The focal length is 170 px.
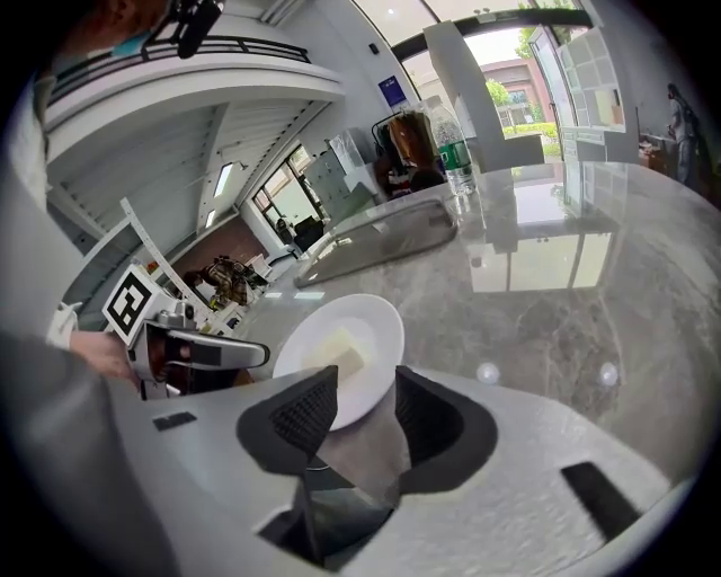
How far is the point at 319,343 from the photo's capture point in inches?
7.23

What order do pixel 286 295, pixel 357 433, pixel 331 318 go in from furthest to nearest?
pixel 286 295, pixel 331 318, pixel 357 433

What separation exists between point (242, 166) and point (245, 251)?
312.6 cm

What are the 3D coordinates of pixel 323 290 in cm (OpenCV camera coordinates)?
(-7.0, 1.5, 29.9)

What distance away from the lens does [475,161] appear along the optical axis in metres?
1.455

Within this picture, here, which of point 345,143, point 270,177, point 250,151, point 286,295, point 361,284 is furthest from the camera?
point 270,177

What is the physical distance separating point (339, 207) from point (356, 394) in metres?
3.521

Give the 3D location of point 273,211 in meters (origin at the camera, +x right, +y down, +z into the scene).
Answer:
(-2.795, -2.202, 4.722)

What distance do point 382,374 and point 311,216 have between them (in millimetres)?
2523

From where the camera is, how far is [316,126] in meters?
2.610

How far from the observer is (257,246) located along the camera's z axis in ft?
16.982

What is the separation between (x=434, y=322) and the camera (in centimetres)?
14.5

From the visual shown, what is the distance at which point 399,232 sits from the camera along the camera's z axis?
0.334 m

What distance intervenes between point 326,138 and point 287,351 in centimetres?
391.0

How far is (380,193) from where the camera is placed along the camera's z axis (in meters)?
2.634

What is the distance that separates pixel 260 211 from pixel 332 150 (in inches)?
144.86

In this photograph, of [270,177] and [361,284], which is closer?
[361,284]

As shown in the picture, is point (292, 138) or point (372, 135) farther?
point (292, 138)

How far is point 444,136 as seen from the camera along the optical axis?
0.272 metres

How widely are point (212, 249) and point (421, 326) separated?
20.114 feet

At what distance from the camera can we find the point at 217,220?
13.813 feet

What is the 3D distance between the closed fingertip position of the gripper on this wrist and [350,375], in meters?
0.039

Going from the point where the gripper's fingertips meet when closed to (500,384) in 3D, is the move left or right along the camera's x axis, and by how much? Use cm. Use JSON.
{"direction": "right", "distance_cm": 9.6}

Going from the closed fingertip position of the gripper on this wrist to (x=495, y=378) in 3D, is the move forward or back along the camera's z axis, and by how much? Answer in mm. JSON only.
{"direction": "back", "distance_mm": 20}

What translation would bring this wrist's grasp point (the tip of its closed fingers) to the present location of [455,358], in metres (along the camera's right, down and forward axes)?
(0.077, 0.005, 0.005)

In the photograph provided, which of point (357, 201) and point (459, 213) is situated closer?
point (459, 213)

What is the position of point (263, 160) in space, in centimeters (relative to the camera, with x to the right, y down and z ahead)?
(-256.2, -312.0, 344.4)
